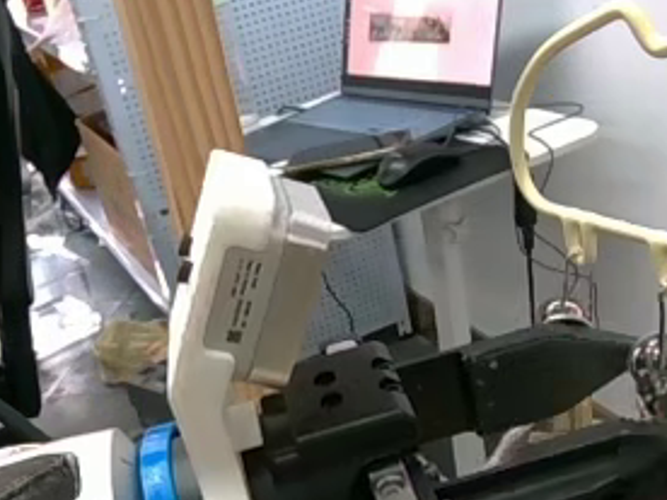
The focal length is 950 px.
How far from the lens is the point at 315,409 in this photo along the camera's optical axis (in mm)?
219

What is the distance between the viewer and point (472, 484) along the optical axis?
219 millimetres

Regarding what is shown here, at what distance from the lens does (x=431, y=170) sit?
3.834ft

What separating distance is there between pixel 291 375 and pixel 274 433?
0.025 meters

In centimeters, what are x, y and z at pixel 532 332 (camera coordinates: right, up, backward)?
(5.7, -2.4, -27.0)

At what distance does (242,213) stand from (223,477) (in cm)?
6.0

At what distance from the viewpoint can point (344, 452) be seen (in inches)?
8.23

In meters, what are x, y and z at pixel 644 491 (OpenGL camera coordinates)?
(0.071, -0.055, -0.211)

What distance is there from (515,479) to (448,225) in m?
1.059

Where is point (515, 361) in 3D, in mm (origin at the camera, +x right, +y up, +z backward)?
(50, -31, -260)

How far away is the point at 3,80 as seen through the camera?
1.260 meters

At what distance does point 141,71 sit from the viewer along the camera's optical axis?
37.6cm

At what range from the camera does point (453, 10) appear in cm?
140.6

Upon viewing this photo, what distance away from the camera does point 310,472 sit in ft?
0.687

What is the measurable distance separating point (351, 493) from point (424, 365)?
55mm

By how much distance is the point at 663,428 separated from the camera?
214 millimetres
